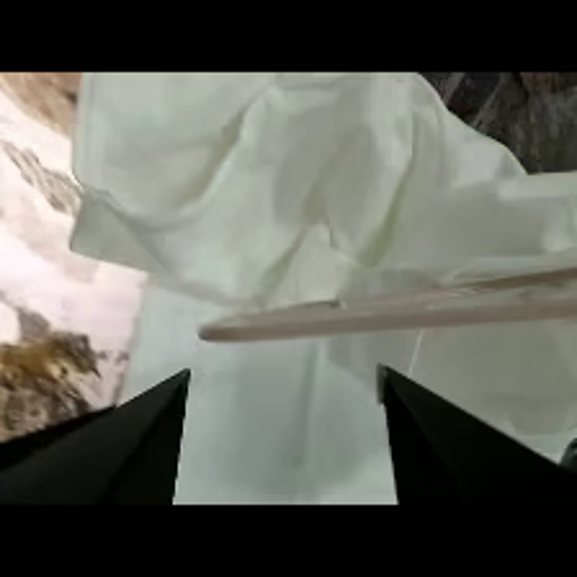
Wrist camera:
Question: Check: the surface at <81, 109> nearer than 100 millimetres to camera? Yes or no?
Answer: No.

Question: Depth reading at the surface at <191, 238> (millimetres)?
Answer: 332

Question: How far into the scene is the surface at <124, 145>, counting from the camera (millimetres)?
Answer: 312

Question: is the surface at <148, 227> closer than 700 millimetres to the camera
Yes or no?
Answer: Yes.

